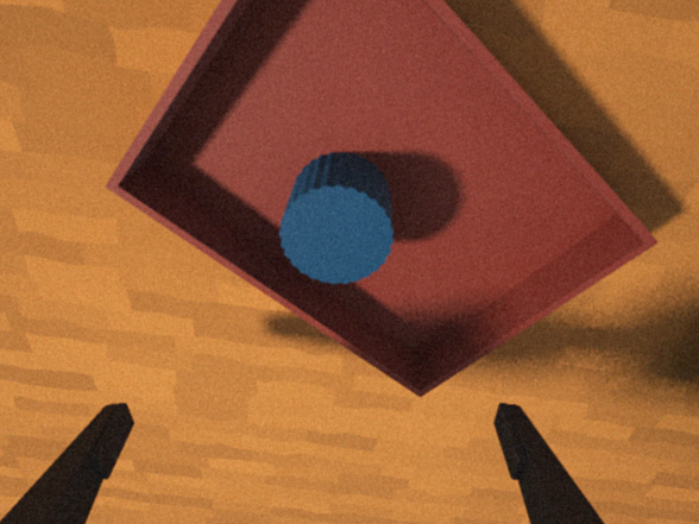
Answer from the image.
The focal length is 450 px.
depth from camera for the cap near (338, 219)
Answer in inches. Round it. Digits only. 4
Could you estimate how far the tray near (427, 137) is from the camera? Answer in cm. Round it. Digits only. 11
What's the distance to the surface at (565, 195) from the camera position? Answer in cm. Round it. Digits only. 11
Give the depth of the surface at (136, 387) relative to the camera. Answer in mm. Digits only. 167
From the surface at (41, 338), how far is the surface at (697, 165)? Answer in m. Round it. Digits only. 0.20
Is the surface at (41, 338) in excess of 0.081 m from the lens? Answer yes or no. yes
